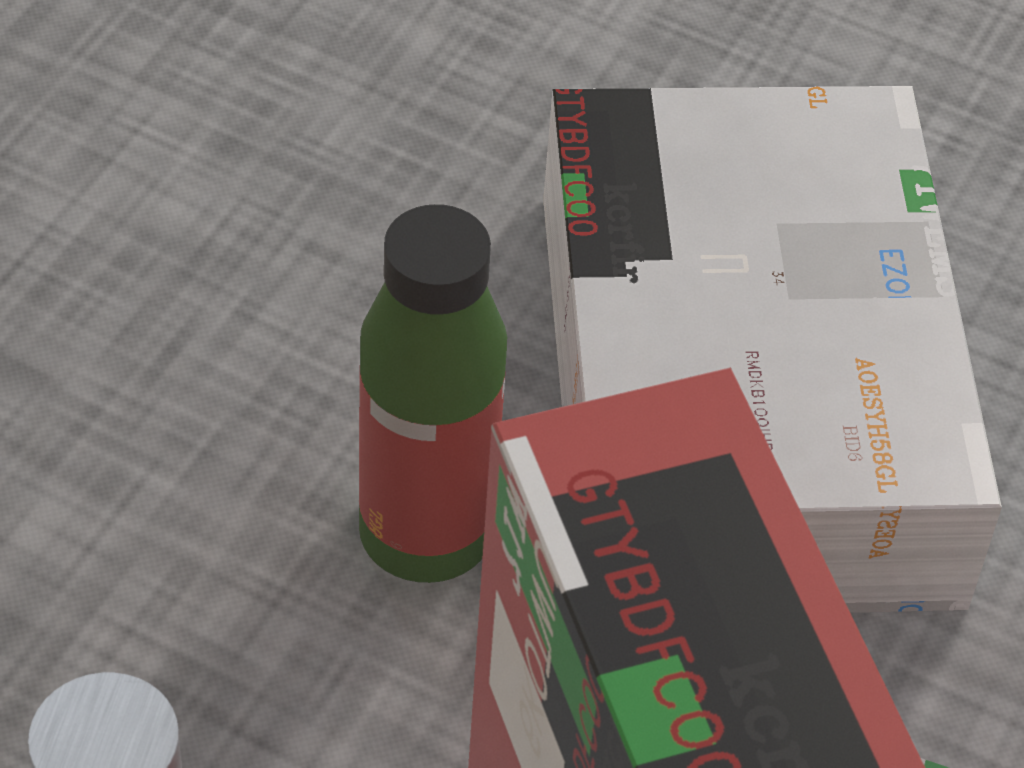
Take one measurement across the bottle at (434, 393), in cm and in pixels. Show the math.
Real span ≈ 4.2 cm
Opposite edges: (359, 391), (503, 395)
Span in the image = √((503 - 359)² + (395 - 391)²) = 144 px
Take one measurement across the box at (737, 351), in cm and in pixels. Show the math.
Real span ≈ 13.2 cm
Opposite edges: (558, 367), (963, 331)
Span in the image = √((963 - 558)² + (367 - 331)²) = 407 px
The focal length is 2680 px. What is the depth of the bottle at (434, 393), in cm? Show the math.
Depth = focal length · real span / span in the image = 2680 · 4.2 / 144 = 78.2 cm
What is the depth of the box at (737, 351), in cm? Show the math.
Depth = focal length · real span / span in the image = 2680 · 13.2 / 407 = 86.9 cm
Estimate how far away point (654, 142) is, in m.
0.892
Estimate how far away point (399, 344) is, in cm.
76.6
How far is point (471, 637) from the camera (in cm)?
83.5
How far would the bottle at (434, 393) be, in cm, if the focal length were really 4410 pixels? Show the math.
Depth = focal length · real span / span in the image = 4410 · 4.2 / 144 = 128.6 cm
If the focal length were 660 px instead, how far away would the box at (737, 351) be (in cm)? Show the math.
Depth = focal length · real span / span in the image = 660 · 13.2 / 407 = 21.4 cm
